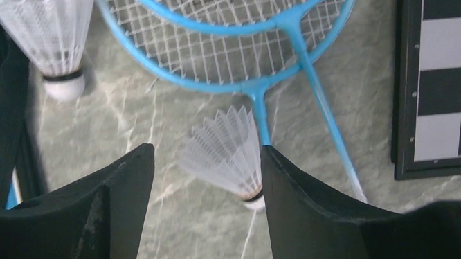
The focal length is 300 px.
Which side should I shove the white shuttlecock located at (43, 16) from, right or left, so it slides out of the frame across the closer side edge? Answer: Right.
For a person standing where the camera is and facing the same way, which hand, left or right, is nearer to the white shuttlecock located at (43, 16)? Answer: Left.
